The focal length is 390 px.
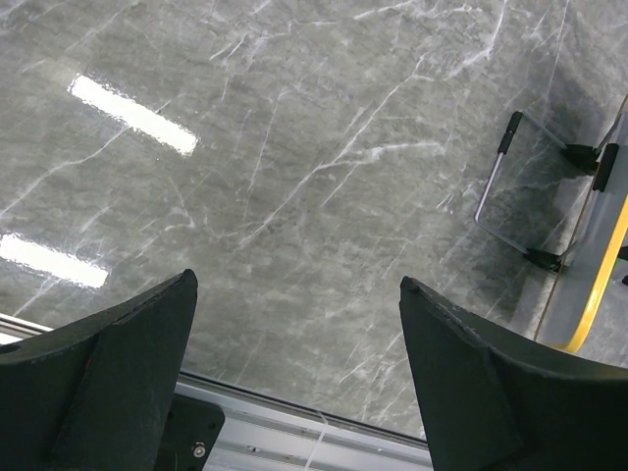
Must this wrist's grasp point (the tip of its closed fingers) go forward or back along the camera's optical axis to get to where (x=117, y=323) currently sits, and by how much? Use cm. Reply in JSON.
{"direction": "back", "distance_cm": 5.6}

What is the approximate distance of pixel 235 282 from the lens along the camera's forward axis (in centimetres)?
34.8

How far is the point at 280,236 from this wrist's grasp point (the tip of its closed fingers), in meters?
0.213

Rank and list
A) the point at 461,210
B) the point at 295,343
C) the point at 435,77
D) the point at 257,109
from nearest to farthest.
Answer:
the point at 257,109 < the point at 295,343 < the point at 435,77 < the point at 461,210

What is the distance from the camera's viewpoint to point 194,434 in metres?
0.339

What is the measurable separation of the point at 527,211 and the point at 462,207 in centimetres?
11.1

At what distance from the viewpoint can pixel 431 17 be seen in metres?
0.405

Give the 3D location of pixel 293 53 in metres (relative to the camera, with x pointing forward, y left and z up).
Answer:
(0.349, 0.017, 0.169)

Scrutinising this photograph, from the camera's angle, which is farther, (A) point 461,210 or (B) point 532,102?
(B) point 532,102

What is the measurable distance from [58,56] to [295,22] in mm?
195

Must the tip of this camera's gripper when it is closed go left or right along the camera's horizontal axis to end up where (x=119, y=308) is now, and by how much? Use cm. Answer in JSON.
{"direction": "left", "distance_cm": 4.7}

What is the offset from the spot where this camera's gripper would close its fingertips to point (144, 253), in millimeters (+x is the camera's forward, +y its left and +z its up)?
(166, 132, 5)

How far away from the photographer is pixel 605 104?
0.535 m

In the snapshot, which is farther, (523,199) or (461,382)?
(523,199)

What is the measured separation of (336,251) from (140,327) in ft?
0.955

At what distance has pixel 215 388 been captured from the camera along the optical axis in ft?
1.148

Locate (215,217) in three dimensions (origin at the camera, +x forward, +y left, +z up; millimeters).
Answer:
(335, 85, 18)

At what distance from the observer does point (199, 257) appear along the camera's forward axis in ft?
1.093

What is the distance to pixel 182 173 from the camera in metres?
0.321

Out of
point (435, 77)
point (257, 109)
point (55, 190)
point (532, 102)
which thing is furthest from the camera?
point (532, 102)

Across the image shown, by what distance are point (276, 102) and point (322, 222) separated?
119 mm

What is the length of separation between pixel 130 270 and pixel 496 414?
304 millimetres

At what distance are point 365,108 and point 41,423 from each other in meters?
0.369

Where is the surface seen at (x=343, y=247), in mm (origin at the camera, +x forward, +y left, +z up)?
(389, -32, -10)

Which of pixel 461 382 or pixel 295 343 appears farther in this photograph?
pixel 295 343

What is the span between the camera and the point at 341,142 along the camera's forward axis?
0.377 m

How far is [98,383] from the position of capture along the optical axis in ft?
0.274
